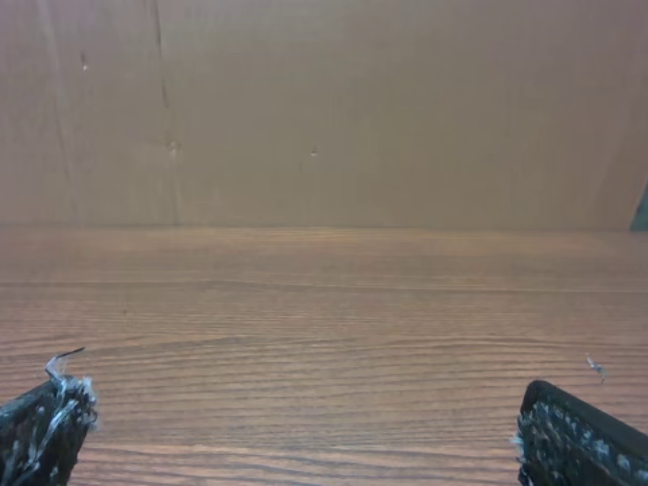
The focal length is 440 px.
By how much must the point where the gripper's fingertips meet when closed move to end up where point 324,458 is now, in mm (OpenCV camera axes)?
(4, 108, 194)

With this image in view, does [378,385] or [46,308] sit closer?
[378,385]

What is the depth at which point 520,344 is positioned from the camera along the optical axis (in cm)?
39.7

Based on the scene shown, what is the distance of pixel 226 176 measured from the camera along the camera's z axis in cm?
59.8

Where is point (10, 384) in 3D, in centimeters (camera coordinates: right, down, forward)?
(-25.2, 11.3, 34.0)

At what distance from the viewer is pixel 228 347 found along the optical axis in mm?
386

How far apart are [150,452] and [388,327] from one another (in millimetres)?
226

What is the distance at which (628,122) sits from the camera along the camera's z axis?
581mm

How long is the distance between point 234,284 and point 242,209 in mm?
166

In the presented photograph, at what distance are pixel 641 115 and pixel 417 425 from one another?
1.727ft

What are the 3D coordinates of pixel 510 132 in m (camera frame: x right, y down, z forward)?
(0.246, -0.145, 0.583)

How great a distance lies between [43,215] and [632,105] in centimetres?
81.4

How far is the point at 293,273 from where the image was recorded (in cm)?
50.6

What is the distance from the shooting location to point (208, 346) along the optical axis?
0.387 meters

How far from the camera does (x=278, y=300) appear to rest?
453mm

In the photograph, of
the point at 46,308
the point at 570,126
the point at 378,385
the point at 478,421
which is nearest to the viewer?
the point at 478,421

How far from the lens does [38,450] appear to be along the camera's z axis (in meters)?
0.075

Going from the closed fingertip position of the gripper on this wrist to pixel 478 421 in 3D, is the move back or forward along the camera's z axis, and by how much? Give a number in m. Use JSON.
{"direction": "forward", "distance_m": 0.224}

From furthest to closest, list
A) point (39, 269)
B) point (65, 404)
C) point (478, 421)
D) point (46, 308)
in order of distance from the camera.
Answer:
point (39, 269)
point (46, 308)
point (478, 421)
point (65, 404)

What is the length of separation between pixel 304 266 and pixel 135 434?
0.266 meters

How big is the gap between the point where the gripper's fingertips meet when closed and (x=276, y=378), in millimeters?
271

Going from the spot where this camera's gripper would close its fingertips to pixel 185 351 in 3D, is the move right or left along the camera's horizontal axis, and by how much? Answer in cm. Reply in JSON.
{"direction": "left", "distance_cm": 11.8}

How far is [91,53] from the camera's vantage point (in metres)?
0.528

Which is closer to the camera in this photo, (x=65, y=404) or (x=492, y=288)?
(x=65, y=404)

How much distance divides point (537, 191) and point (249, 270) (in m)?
0.415

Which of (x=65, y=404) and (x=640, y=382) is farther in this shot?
(x=640, y=382)

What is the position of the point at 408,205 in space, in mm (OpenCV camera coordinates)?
(118, -52, 623)
